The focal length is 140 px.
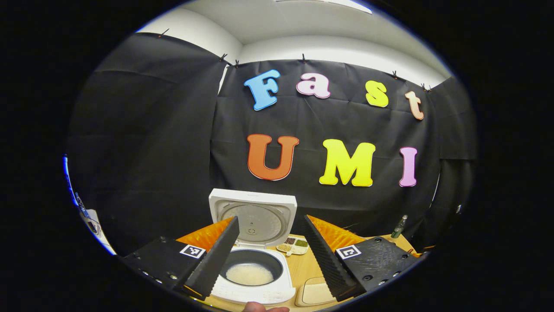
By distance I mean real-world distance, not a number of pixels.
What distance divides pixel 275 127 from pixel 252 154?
229mm

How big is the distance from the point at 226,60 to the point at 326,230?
1.29 meters

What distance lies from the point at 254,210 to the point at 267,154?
518 mm

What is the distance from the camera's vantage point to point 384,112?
2.026 ft

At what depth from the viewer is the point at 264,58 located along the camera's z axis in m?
0.83

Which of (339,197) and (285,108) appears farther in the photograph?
(285,108)

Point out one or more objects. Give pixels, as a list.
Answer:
- white rice cooker (255, 294)
- cream box (316, 292)

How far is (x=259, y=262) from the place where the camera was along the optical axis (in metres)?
0.33

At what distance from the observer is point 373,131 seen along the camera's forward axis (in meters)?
0.66

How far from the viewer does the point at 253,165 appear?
2.687 ft

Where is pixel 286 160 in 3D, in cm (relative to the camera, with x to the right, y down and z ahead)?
(5.7, 1.7, 78.7)

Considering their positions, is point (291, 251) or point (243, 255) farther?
point (291, 251)

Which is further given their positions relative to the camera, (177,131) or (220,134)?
(220,134)

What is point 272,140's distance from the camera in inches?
31.93

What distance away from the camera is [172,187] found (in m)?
0.61

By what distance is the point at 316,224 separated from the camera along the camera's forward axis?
0.12 metres

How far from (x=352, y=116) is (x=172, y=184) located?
1137 millimetres

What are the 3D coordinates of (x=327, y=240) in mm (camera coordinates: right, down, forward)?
(41, 75, 87)
